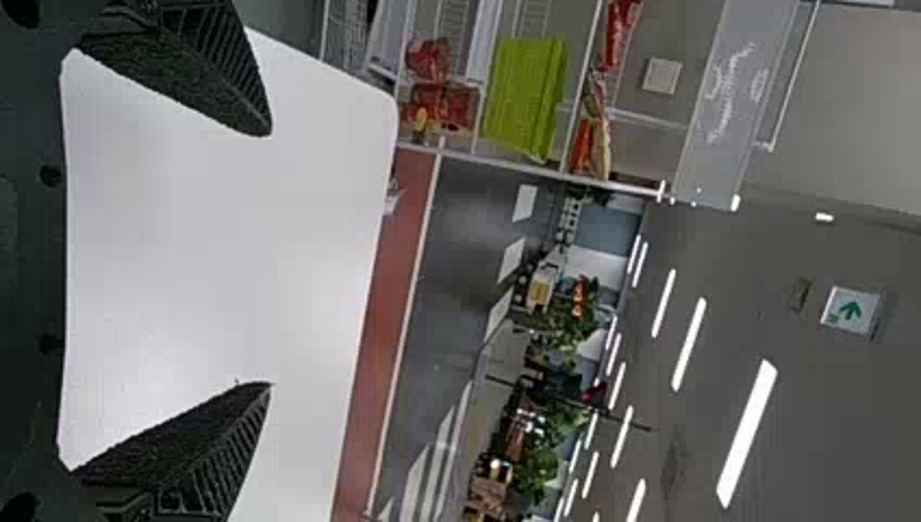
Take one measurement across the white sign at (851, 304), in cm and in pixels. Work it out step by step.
True span ≈ 23.2 cm
Edge pixels: (845, 330), (855, 290)
Apparent span = √((855 − 845)² + (330 − 290)²) = 41 px
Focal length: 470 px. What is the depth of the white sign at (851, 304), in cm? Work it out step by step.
Distance = focal length × true span / apparent span = 470 × 23.2 / 41 = 266.0 cm
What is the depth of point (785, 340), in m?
3.676
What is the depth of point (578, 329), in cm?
938.1
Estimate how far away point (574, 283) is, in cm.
1108.4
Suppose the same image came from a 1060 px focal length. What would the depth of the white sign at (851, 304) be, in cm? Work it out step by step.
Distance = focal length × true span / apparent span = 1060 × 23.2 / 41 = 599.8 cm
